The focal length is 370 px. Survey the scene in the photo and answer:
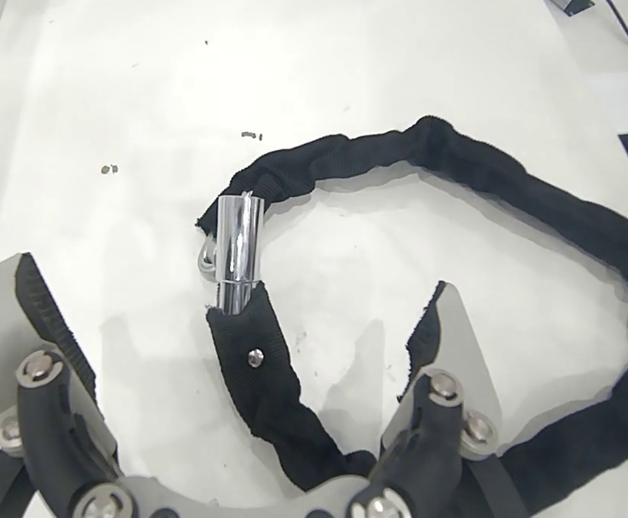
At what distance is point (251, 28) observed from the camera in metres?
0.23

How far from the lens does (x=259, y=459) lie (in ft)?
0.49

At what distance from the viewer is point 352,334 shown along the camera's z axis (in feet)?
0.57

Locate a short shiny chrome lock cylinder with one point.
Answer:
(238, 251)

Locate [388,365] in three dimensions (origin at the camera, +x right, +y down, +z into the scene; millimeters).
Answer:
(33, 47, 170)

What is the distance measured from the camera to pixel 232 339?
0.14 m

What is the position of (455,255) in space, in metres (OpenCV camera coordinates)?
(0.068, -0.001, 0.193)

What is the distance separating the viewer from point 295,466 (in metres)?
0.14

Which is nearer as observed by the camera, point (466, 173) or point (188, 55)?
point (466, 173)

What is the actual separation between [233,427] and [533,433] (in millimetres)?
128

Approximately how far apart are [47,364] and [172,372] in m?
0.09

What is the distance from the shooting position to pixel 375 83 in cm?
22.7

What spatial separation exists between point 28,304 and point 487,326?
0.18 m

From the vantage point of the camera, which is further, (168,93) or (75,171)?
(168,93)

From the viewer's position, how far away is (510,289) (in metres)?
0.19

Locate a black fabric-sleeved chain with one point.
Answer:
(547, 194)

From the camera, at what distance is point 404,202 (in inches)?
7.90

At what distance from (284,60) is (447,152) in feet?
0.37
